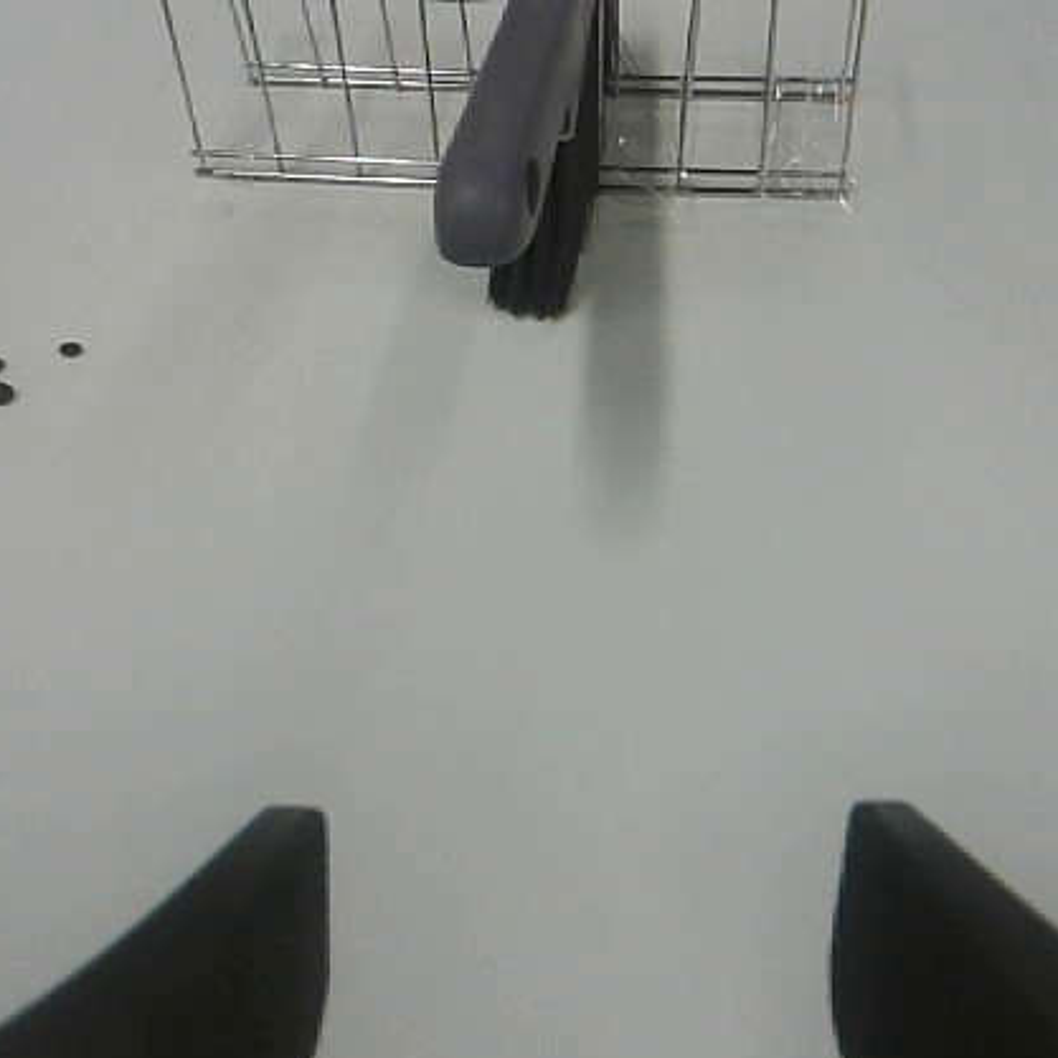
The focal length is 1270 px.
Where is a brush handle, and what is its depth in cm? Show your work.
Position in the image: (518, 115)
Edges: (466, 110), (556, 143)
Span in the image = √((556 - 466)² + (143 - 110)²) = 96 px
Physical span ≈ 2.7 cm
Depth = focal length × physical span / span in the image = 1270 × 2.7 / 96 = 35.7 cm
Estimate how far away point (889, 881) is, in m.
0.104
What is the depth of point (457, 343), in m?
0.511
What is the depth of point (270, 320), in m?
0.521
